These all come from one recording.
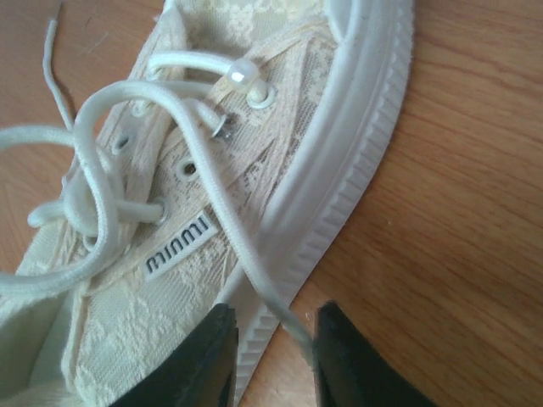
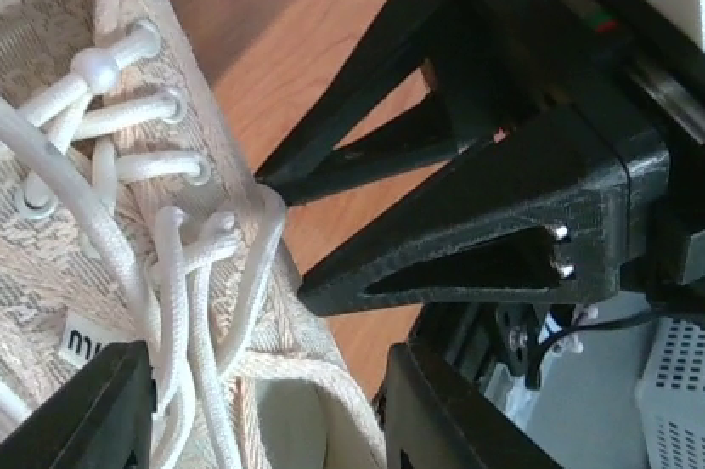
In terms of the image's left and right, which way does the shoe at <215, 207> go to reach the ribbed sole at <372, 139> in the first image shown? Right
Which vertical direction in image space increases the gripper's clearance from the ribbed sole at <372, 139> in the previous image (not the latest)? Down
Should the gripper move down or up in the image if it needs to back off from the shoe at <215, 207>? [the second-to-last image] Down
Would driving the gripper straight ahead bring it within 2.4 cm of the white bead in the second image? No
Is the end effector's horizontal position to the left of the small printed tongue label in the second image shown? No
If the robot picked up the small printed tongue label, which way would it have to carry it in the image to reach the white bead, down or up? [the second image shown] Up
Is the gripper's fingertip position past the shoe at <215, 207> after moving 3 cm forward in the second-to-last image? Yes
